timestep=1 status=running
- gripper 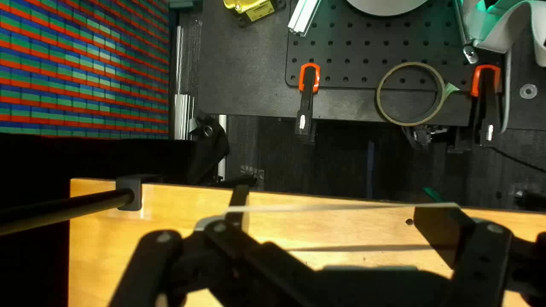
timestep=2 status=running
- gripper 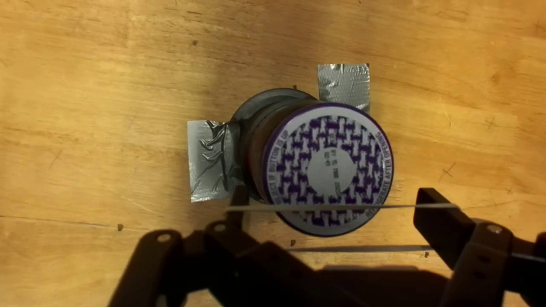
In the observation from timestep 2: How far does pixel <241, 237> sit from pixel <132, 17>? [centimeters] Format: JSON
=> {"result_cm": 22.2}
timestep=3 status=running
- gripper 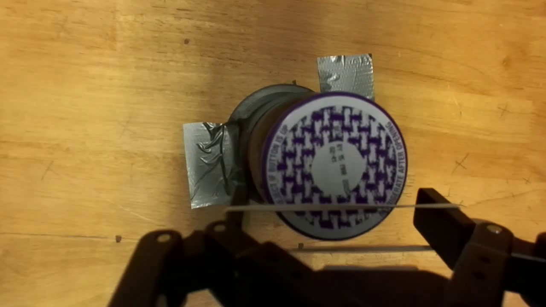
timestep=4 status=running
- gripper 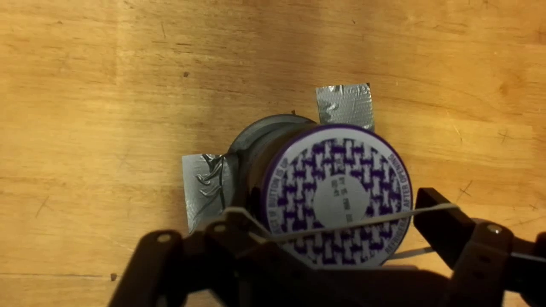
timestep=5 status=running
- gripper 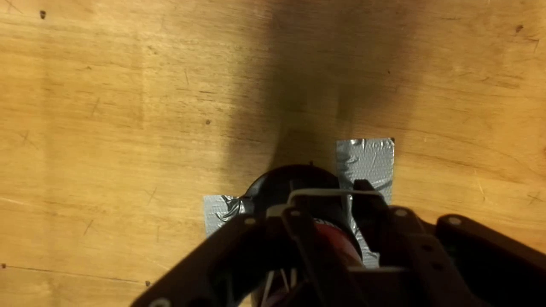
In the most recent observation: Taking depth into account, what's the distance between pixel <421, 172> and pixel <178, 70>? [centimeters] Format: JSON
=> {"result_cm": 21.7}
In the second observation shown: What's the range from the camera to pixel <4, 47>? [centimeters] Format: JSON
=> {"result_cm": 23.9}
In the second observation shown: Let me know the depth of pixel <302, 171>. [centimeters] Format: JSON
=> {"result_cm": 14.4}
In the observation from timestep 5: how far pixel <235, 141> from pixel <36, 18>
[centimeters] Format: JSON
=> {"result_cm": 17.1}
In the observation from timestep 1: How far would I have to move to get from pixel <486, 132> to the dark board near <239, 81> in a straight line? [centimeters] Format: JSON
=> {"result_cm": 41.1}
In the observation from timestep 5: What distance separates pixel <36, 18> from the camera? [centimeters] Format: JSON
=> {"result_cm": 23.1}
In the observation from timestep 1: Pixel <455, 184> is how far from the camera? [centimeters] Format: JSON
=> {"result_cm": 123.8}
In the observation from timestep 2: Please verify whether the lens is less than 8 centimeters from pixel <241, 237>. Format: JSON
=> {"result": false}
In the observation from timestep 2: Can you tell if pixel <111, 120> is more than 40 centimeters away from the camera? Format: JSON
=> {"result": false}
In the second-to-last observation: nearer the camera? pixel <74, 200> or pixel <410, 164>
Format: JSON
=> {"result": "pixel <74, 200>"}
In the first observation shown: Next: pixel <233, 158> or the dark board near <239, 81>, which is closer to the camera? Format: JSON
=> {"result": "dark board near <239, 81>"}
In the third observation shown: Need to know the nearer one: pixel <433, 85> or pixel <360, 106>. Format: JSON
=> {"result": "pixel <360, 106>"}
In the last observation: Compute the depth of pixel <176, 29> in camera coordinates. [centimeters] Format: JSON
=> {"result_cm": 23.4}
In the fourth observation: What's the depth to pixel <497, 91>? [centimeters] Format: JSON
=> {"result_cm": 28.8}
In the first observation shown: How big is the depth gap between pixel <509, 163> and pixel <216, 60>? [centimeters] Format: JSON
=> {"result_cm": 59.3}
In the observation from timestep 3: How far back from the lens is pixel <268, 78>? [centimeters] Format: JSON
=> {"result_cm": 25.7}
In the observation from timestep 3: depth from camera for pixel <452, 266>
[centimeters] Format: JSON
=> {"result_cm": 13.2}
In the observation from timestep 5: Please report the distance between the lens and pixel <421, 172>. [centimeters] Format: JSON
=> {"result_cm": 26.8}
